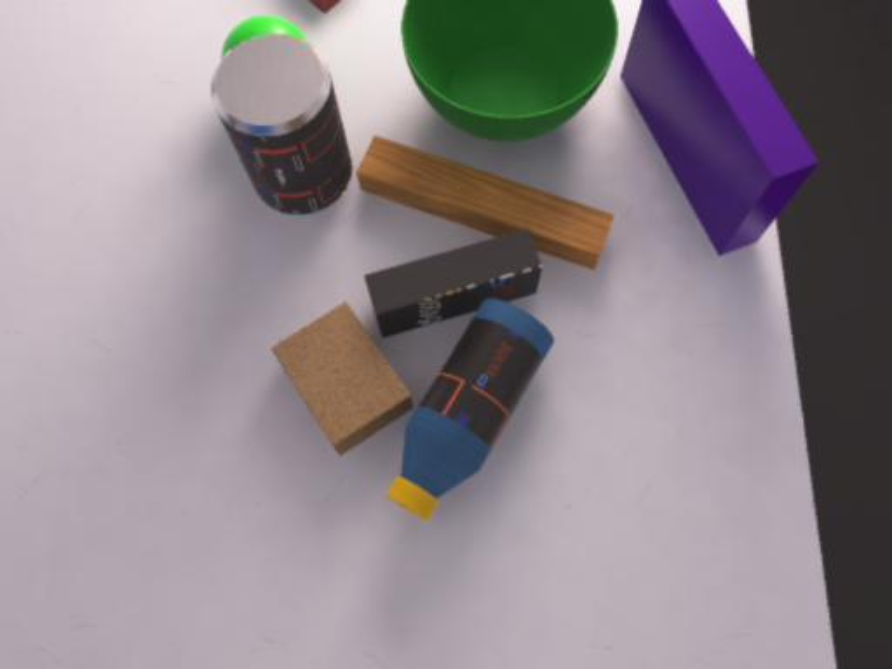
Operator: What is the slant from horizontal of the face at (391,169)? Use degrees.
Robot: roughly 0°
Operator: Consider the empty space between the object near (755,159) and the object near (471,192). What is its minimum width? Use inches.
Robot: roughly 2.5 inches
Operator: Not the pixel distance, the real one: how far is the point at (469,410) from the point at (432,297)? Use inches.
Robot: roughly 3.1 inches
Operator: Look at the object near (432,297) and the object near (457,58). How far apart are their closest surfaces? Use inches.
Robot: roughly 2.6 inches
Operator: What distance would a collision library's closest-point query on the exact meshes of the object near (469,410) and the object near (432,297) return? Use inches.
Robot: roughly 0.2 inches
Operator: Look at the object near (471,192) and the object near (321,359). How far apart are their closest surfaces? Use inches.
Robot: roughly 3.7 inches
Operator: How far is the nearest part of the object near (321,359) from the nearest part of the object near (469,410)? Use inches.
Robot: roughly 0.3 inches
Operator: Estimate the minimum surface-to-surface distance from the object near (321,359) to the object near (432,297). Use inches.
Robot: roughly 0.3 inches
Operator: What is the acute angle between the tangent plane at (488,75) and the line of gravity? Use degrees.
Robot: roughly 90°
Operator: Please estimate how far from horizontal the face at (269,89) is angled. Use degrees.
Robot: roughly 0°
